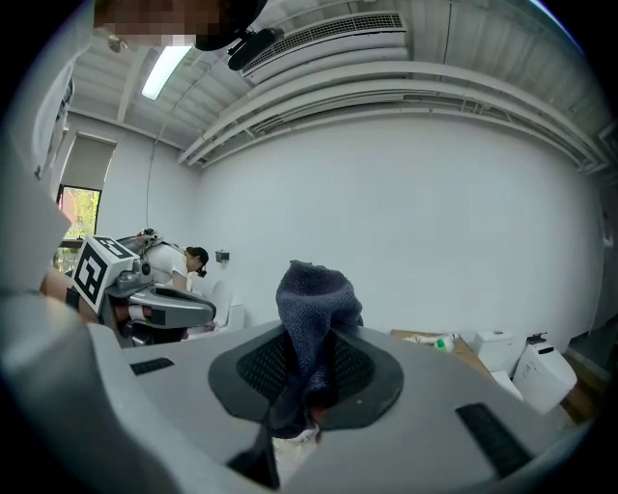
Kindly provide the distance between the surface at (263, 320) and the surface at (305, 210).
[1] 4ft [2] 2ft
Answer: [1]
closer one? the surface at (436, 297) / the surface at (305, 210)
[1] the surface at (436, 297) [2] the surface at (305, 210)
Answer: [1]
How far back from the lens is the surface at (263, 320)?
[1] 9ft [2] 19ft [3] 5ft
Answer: [3]
